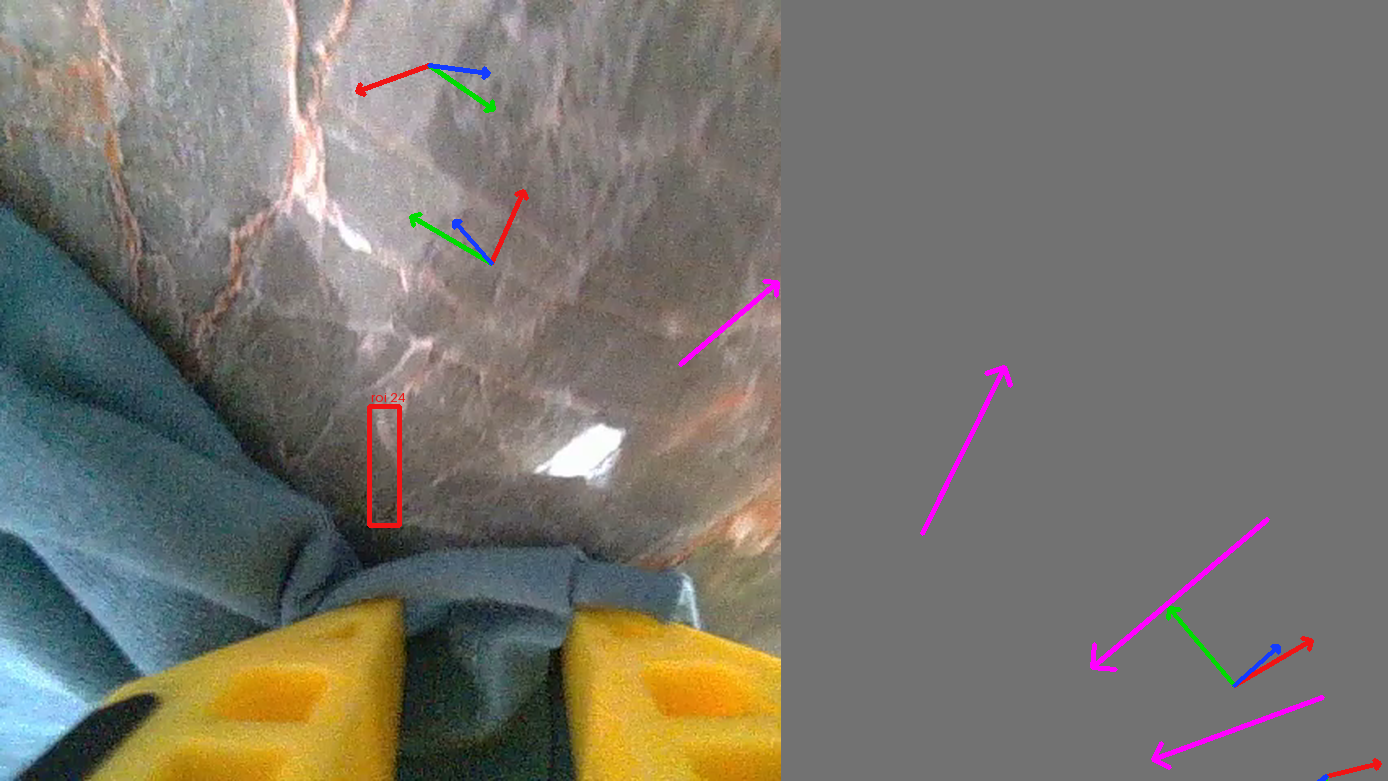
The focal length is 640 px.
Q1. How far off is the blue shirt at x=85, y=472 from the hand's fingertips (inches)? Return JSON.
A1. {"value_in": 2.2}

